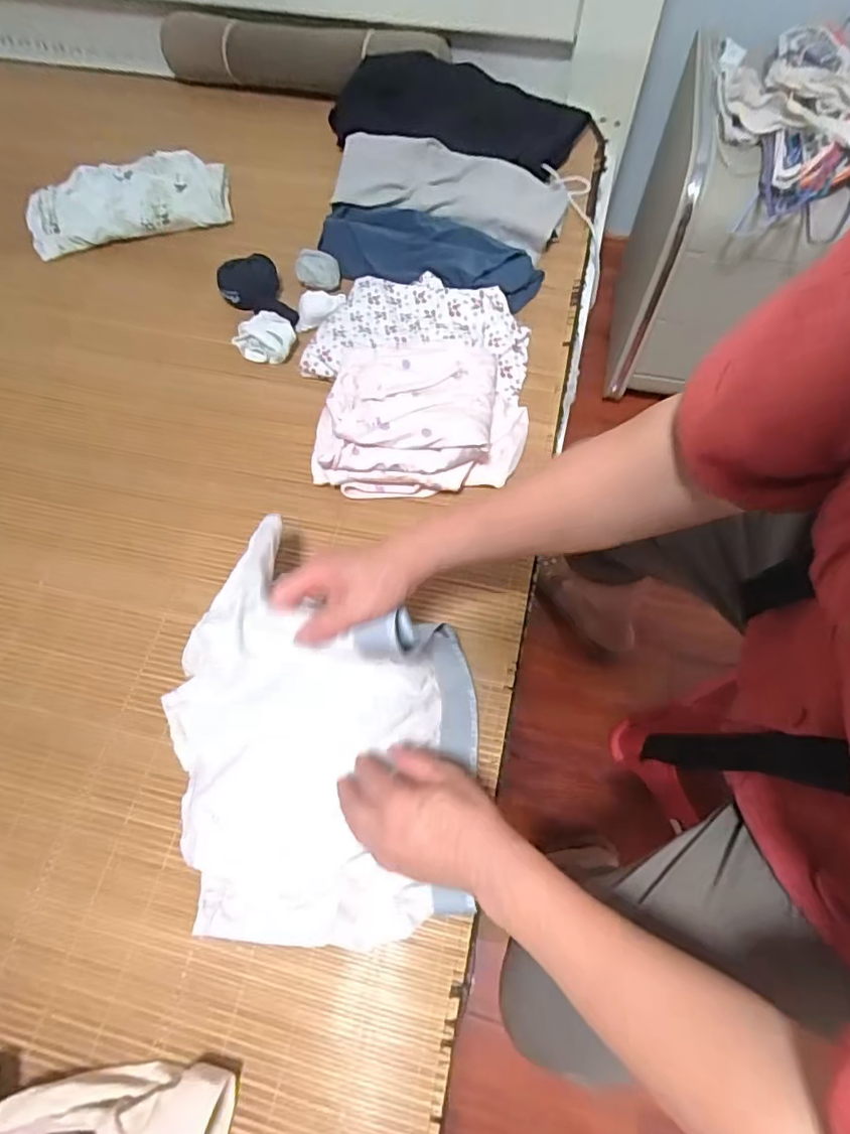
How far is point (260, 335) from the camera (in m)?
0.727
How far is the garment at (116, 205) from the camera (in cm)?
86.2
